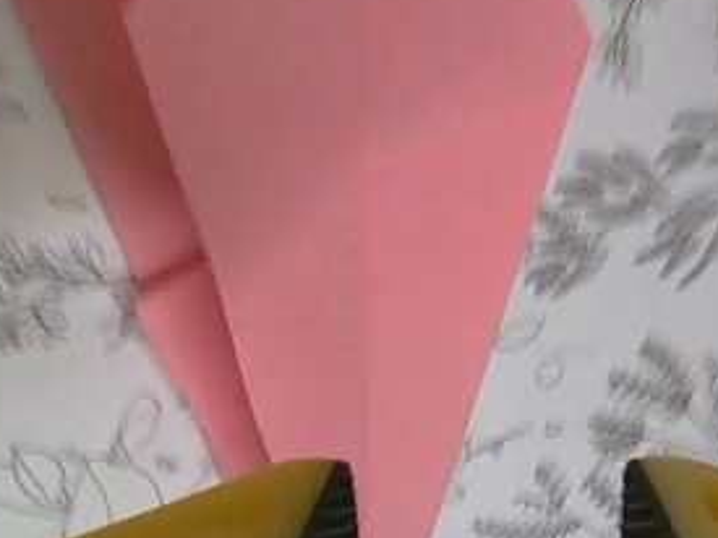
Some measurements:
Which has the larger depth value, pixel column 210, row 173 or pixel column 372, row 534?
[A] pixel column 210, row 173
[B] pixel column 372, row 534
[B] pixel column 372, row 534
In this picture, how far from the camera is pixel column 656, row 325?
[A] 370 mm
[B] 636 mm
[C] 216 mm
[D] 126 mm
[C] 216 mm
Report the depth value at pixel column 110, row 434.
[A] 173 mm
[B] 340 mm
[A] 173 mm
